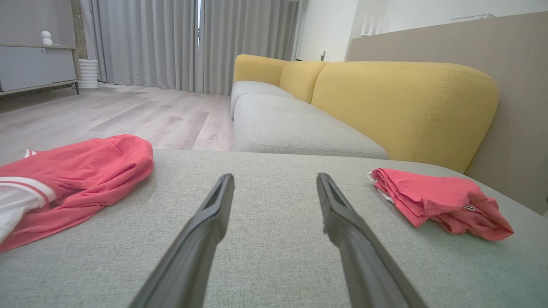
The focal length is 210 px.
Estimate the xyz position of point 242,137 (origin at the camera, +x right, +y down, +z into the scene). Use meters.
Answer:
(-0.120, -0.096, 0.779)

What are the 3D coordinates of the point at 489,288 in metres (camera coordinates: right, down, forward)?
(0.252, 0.146, 0.230)

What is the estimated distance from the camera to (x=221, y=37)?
321.8cm

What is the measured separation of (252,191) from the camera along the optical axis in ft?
1.049

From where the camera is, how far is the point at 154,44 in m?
3.083

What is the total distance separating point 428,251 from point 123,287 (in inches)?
13.41

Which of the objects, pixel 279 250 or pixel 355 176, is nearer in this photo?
pixel 279 250

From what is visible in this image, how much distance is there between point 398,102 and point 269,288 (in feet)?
2.898

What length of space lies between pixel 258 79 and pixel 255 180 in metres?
2.660

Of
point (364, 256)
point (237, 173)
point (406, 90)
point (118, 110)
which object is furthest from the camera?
point (118, 110)

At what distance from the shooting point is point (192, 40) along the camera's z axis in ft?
10.370

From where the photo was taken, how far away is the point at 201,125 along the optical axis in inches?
73.22

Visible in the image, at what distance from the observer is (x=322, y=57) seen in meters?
2.287

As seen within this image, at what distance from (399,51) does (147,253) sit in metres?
1.581

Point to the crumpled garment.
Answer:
(72, 175)

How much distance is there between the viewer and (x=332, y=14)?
2.114 meters

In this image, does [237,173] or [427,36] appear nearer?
[237,173]

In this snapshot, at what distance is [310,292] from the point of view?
0.197 metres
